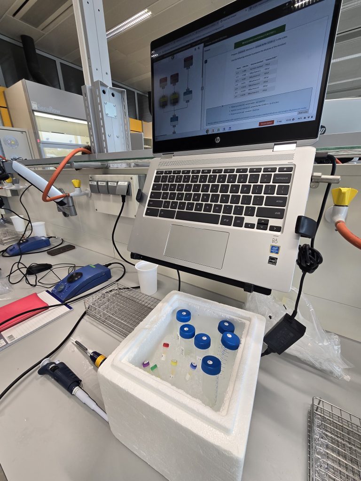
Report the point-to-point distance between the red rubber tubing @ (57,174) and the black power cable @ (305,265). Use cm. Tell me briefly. My estimate is 68.0 cm.
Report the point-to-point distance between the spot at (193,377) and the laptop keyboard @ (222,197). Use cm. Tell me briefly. My estimate is 33.5 cm.
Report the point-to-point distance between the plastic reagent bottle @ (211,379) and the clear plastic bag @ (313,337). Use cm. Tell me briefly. My estimate is 24.7 cm.
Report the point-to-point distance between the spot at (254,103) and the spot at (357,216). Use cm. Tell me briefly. My estimate is 30.5 cm.
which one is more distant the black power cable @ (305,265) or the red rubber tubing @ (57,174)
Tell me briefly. The red rubber tubing is further.
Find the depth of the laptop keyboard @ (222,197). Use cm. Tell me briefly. That's 47.7 cm.
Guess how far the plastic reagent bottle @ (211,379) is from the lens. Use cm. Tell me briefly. It's about 38.3 cm away.
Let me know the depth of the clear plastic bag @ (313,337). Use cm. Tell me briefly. Roughly 49.0 cm from the viewpoint.
